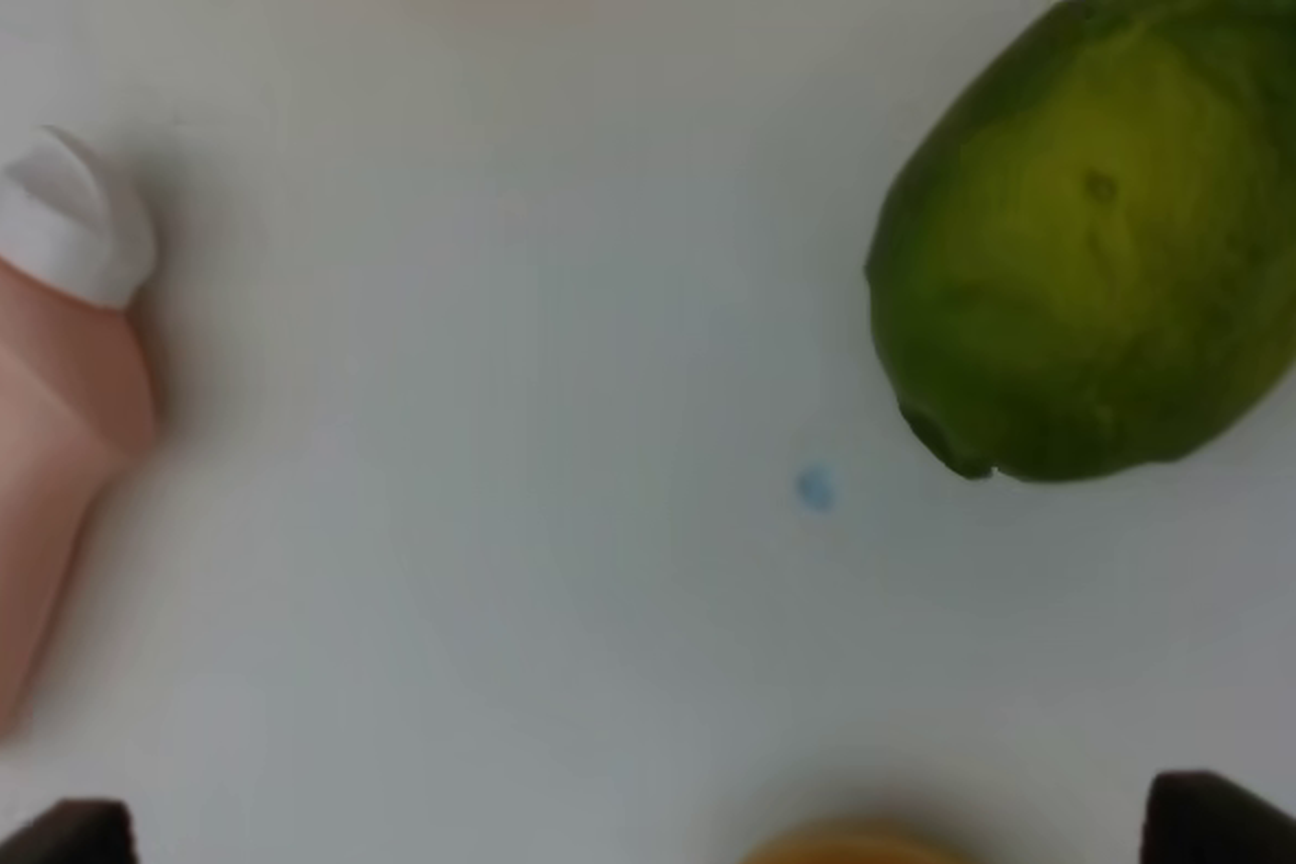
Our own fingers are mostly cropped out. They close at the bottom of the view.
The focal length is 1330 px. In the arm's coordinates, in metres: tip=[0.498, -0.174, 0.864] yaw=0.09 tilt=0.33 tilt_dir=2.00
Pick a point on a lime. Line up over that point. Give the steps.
Lime: pixel (1093, 248)
Going straight down, the gripper lands at: (668, 611)
Gap right in the image ≈ 0.058 m
Gap up in the image ≈ 0.061 m
Image right, in the arm's axes = (cos(yaw), sin(yaw)) = (cos(0.09), sin(0.09)) = (0.996, 0.090)
Image up, in the arm's axes = (-sin(yaw), cos(yaw)) = (-0.090, 0.996)
Move = gap right × image right + gap up × image up = 0.058 × (0.996, 0.090) + 0.061 × (-0.090, 0.996) = (0.052, 0.066) m
Target = tip + move = (0.498, -0.174) + (0.052, 0.066) = (0.550, -0.108) m
Distance to move = √(0.052² + 0.066²) = 0.084 m
Lined up to begin with (within 0.02 m)? 0.084 ≥ 0.02, so no
